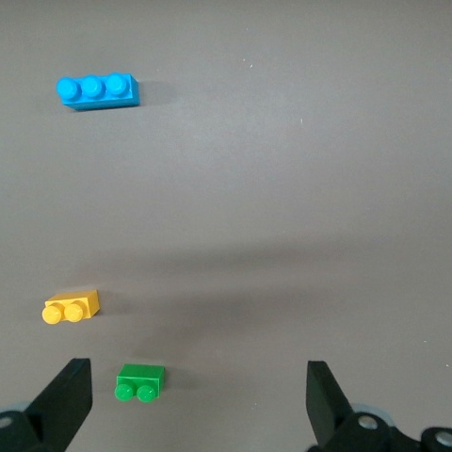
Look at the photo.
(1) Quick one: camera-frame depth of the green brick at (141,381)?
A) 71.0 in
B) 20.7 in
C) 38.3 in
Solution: B) 20.7 in
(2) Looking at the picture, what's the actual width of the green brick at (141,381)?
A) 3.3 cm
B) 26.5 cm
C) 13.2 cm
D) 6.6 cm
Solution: D) 6.6 cm
